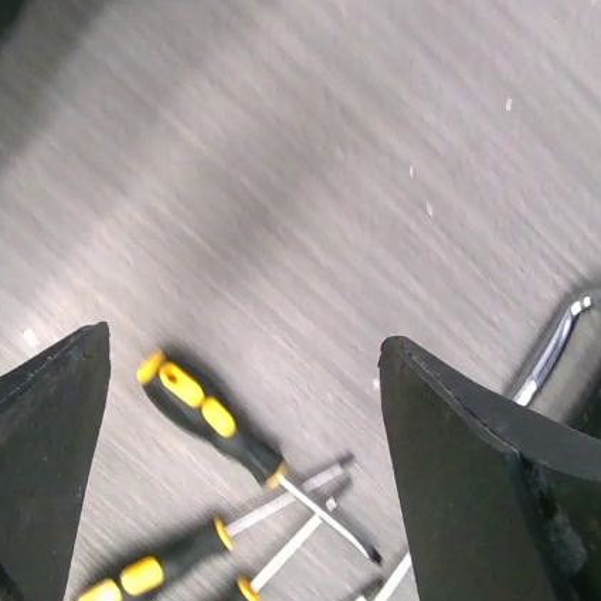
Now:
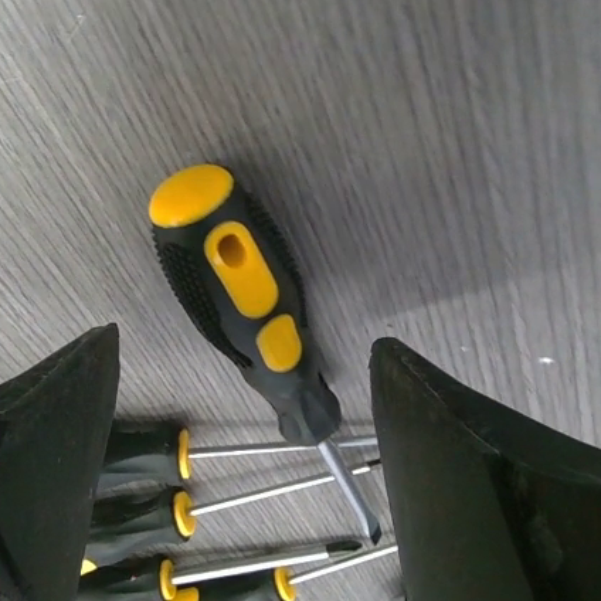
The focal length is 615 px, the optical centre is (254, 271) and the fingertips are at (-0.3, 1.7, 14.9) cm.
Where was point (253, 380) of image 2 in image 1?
[219, 447]
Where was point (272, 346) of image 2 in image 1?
[215, 420]
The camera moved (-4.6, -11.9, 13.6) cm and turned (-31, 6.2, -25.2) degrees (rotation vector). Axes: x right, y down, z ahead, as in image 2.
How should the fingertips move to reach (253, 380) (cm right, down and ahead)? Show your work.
In image 1: (219, 447)
Lens distortion: small
Corrected for the turn = (219, 447) rotated by (31, -6.2, 25.2) degrees = (153, 68)
Disparity in y = 68 − 380 = -312 px
Pixels from centre = 68 − 271 = -203 px
Depth = (focal length × move down − pixels from centre × move ahead) ÷ disparity = (615 × (-11.9) − (-203) × 13.6) ÷ (-312) = (-7318.5 − (-2760.8)) ÷ (-312) = -4557.7 ÷ (-312) = 14.6 cm
Right of the camera = (x − centre x) × depth ÷ focal length = (253 − 254) × 14.6 ÷ 615 = 0.0 cm
Down from the camera = (y − centre y) × depth ÷ focal length = (380 − 271) × 14.6 ÷ 615 = 2.6 cm
Offset = (right, down, depth) − fingertips = (0.0, 2.6, 14.6) − (-0.3, 1.7, 14.9) = (0.3, 0.9, -0.3) cm
Is that point where the fingertips would close? yes
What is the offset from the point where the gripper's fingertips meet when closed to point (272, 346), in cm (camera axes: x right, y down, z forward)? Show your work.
In image 1: (215, 420)
Lens distortion: small
Corrected for the turn = (215, 420) rotated by (31, -6.2, 25.2) degrees = (159, 40)
Disparity in y = 40 − 346 = -306 px
Pixels from centre = 40 − 271 = -231 px
Depth = (focal length × move down − pixels from centre × move ahead) ÷ disparity = (615 × (-11.9) − (-231) × 13.6) ÷ (-306) = (-7318.5 − (-3141.6)) ÷ (-306) = -4176.9 ÷ (-306) = 13.6 cm
Right of the camera = (x − centre x) × depth ÷ focal length = (272 − 254) × 13.6 ÷ 615 = 0.4 cm
Down from the camera = (y − centre y) × depth ÷ focal length = (346 − 271) × 13.6 ÷ 615 = 1.7 cm
Offset = (right, down, depth) − fingertips = (0.4, 1.7, 13.6) − (-0.3, 1.7, 14.9) = (0.7, 0.0, -1.3) cm
Is that point where the fingertips would close? yes
